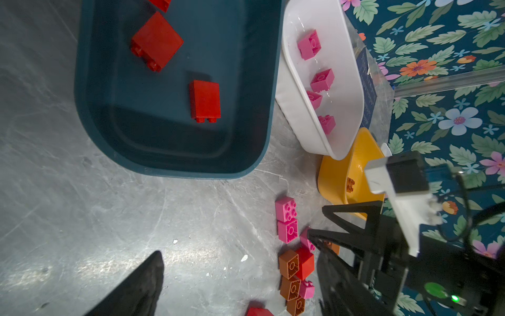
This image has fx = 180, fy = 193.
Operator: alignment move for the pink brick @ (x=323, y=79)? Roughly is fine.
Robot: Right 15 cm and up 6 cm
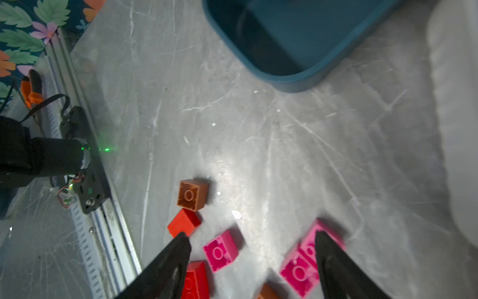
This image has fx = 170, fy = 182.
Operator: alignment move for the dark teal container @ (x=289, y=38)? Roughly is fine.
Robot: Right 5 cm and up 11 cm
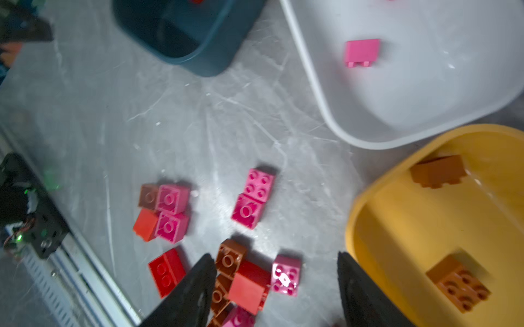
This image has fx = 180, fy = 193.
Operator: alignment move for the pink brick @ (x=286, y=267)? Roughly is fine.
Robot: Right 2 cm and down 11 cm
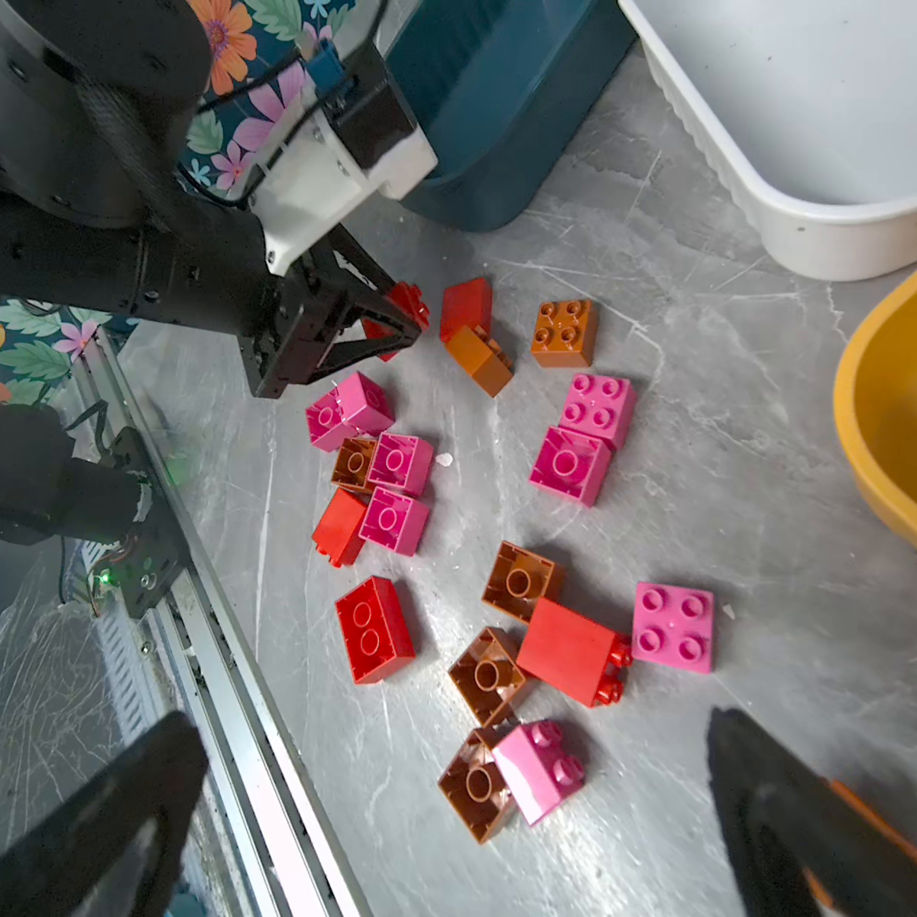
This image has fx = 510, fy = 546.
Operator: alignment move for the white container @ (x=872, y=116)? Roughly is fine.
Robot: Right 22 cm and up 11 cm
